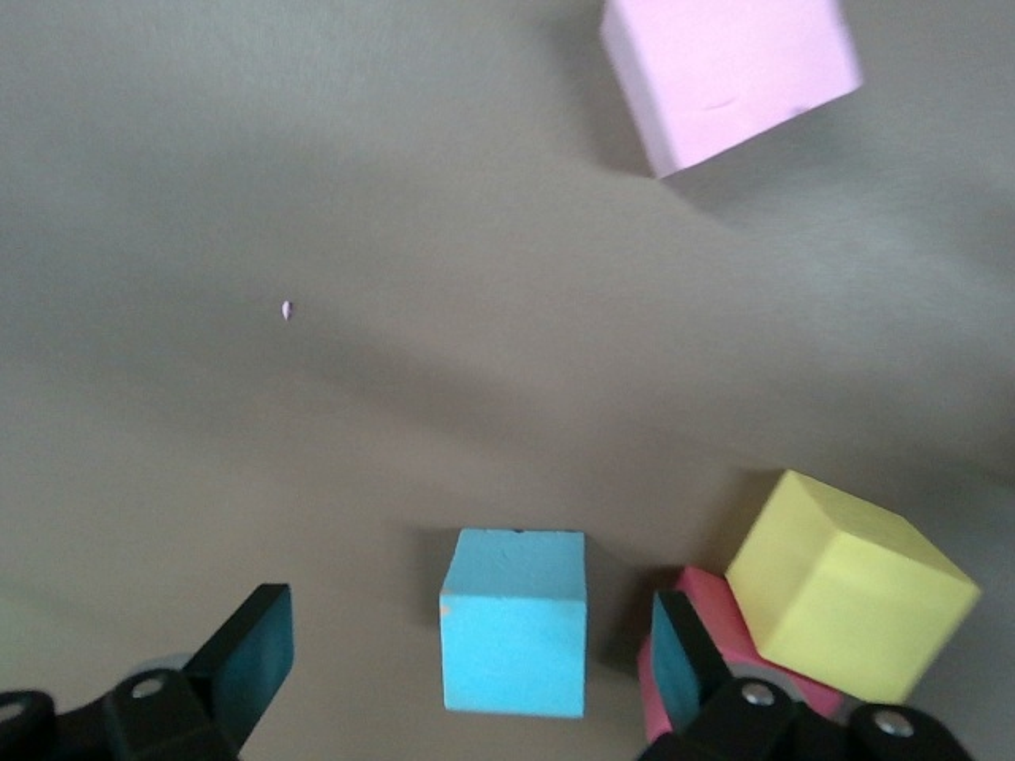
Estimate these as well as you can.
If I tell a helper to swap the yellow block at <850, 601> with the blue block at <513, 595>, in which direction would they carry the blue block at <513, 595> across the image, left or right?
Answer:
right
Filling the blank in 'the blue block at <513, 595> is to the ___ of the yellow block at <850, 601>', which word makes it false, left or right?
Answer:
right
